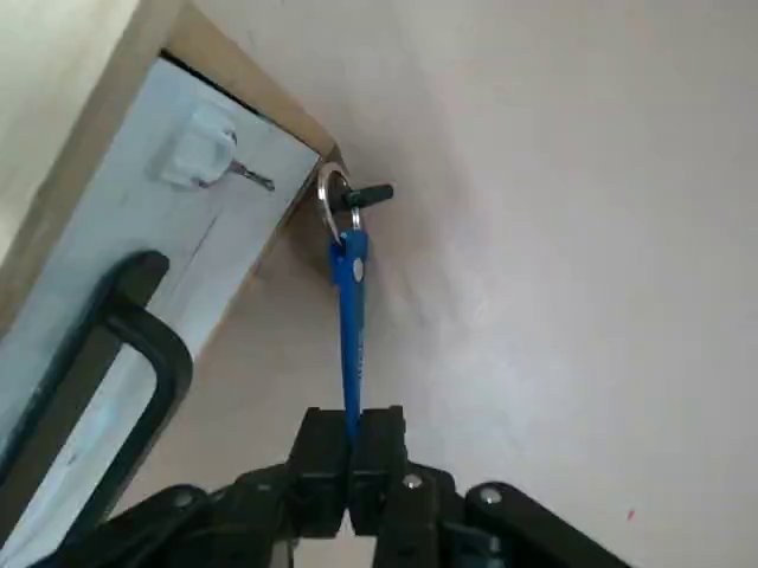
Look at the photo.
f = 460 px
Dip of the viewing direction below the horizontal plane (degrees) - 80 deg
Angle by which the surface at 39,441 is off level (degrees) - 88 deg
